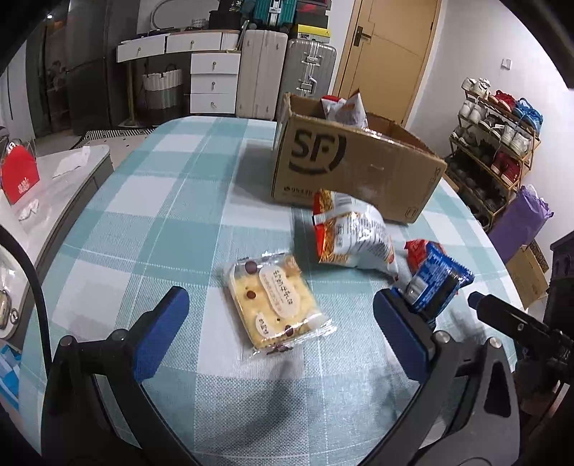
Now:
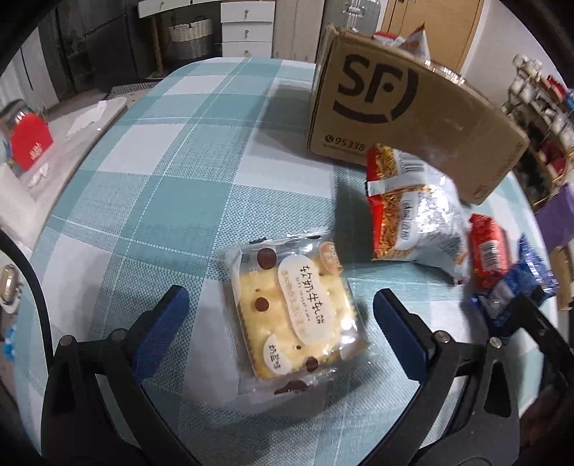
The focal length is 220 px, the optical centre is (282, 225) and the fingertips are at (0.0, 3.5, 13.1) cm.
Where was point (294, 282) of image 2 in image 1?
[270, 280]
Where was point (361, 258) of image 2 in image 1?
[315, 266]
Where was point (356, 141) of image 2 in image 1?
[305, 189]
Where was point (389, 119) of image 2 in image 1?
[328, 170]
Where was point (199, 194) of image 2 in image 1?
[196, 231]
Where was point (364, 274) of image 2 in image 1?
[319, 278]
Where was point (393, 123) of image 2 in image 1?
[331, 173]
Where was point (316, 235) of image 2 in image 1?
[281, 253]
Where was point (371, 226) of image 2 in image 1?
[316, 242]
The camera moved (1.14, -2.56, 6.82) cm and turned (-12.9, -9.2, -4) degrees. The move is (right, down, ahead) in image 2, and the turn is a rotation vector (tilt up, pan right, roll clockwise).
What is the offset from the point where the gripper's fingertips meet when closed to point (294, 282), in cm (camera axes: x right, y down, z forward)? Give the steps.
Same point in image 1: (270, 280)
Lens distortion: small
Without the rotation = (270, 280) rotated by (12.9, 9.2, 4) degrees = (303, 230)
Disparity in y = 230 - 282 = -52 px
Pixels from centre = 230 - 225 = 5 px
Depth = (focal length * move down - pixels from centre * move ahead) / disparity = (220 * (-2.56) - 5 * 6.82) / (-52) = (-563.2 - 34.1) / (-52) = -597.3 / (-52) = 11.5 cm
Right of the camera = (x - centre x) * depth / focal length = (294 - 282) * 11.5 / 220 = 0.6 cm
Down from the camera = (y - centre y) * depth / focal length = (282 - 225) * 11.5 / 220 = 3.0 cm
Offset = (right, down, depth) - fingertips = (0.6, 3.0, 11.5) - (0.0, 3.5, 13.1) = (0.6, -0.5, -1.6) cm
Between the fingers? yes
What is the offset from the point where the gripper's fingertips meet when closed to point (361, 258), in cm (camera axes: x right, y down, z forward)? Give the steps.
Same point in image 1: (315, 266)
Lens distortion: small
Without the rotation = (315, 266) rotated by (12.9, 9.2, 4) degrees = (350, 220)
Disparity in y = 220 - 258 = -38 px
Pixels from centre = 220 - 225 = -5 px
Depth = (focal length * move down - pixels from centre * move ahead) / disparity = (220 * (-2.56) - (-5) * 6.82) / (-38) = (-563.2 - (-34.1)) / (-38) = -529.1 / (-38) = 13.9 cm
Right of the camera ~ 5.2 cm
Down from the camera ~ 2.2 cm
Offset = (right, down, depth) - fingertips = (5.2, 2.2, 13.9) - (0.0, 3.5, 13.1) = (5.2, -1.3, 0.8) cm
Between the fingers? no
